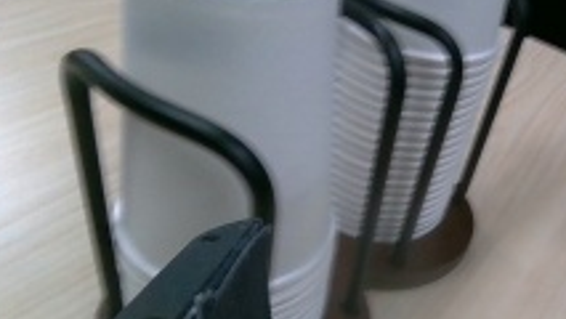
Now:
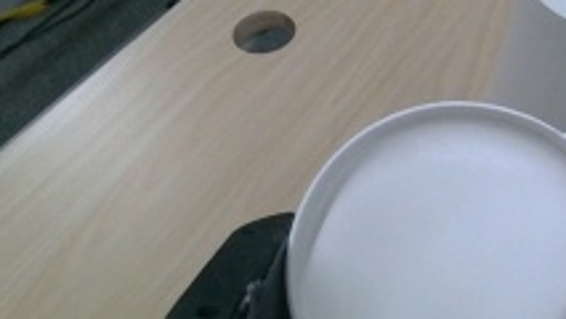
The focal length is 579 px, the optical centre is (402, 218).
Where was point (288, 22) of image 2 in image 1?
hidden
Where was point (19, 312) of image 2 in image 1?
out of view
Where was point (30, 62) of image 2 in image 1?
out of view
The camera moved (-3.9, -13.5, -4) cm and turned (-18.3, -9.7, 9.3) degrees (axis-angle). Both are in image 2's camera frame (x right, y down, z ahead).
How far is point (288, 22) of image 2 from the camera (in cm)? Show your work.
In image 1: hidden, so can't triangulate
Estimated depth ≈ 45.5 cm
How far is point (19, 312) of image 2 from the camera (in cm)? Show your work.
In image 1: out of view, so can't triangulate
Estimated depth ≈ 32.9 cm
